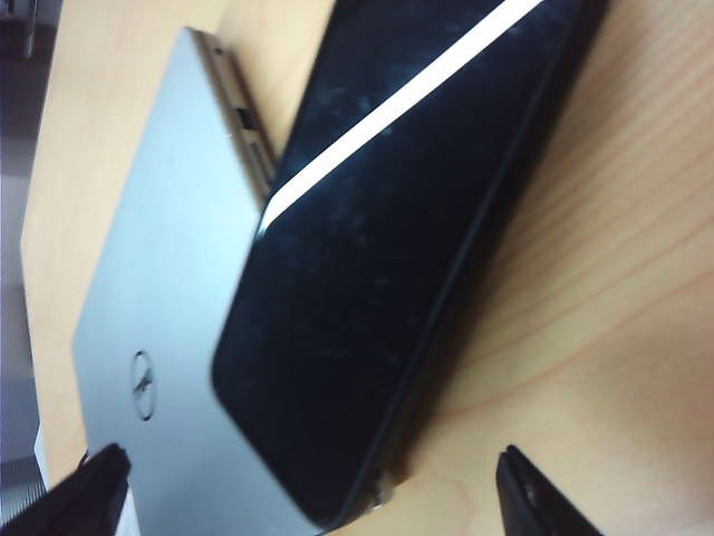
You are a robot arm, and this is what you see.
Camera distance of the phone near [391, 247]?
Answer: 133mm
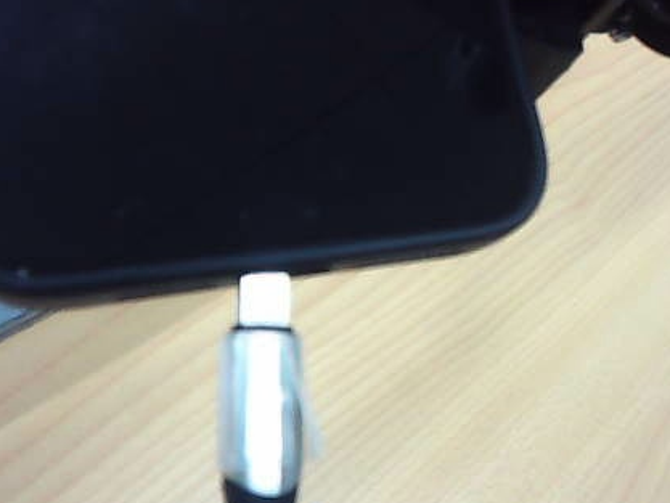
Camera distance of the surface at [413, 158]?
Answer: 94mm
